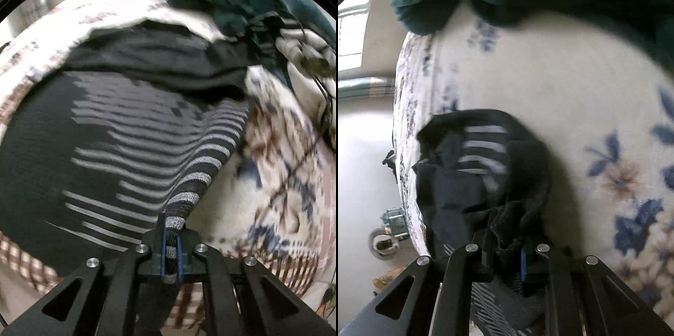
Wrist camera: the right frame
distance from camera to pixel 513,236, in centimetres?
8.8 centimetres
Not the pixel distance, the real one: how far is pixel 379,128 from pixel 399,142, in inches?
67.2 inches
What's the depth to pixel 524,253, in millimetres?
71 millimetres
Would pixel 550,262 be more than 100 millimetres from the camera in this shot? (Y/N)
N
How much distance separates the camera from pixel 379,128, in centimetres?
167.6 centimetres
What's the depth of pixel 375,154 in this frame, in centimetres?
166.2 centimetres
